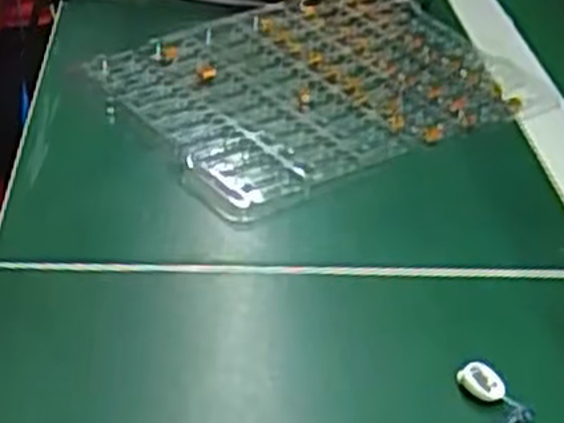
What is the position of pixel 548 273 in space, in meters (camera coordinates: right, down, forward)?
(0.130, 0.030, 0.472)

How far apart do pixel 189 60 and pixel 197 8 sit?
0.293 ft

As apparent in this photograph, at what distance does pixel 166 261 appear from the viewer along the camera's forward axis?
45.7 cm

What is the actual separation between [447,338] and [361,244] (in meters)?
0.07

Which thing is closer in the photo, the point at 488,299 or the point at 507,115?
the point at 488,299

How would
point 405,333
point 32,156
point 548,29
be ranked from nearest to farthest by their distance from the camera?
1. point 405,333
2. point 32,156
3. point 548,29

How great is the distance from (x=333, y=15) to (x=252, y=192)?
22.7cm

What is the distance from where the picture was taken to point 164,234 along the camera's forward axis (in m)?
0.47

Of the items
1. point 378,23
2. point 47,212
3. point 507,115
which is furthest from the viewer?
point 378,23

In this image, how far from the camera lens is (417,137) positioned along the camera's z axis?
579mm

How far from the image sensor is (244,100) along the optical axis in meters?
0.60

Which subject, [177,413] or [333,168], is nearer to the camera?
[177,413]

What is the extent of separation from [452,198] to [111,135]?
19.6 centimetres

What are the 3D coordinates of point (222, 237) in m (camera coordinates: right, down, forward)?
(-0.029, 0.013, 0.478)

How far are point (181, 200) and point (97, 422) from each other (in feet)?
0.51

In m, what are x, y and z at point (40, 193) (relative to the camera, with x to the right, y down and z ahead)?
(-0.121, -0.009, 0.487)

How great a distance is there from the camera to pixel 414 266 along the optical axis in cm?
47.0

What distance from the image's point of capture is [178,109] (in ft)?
1.91

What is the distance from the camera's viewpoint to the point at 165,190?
505 millimetres

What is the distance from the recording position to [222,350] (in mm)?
409

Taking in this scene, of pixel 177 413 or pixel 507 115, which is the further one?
pixel 507 115

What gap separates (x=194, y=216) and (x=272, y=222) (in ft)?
0.13

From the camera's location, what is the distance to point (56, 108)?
1.908ft
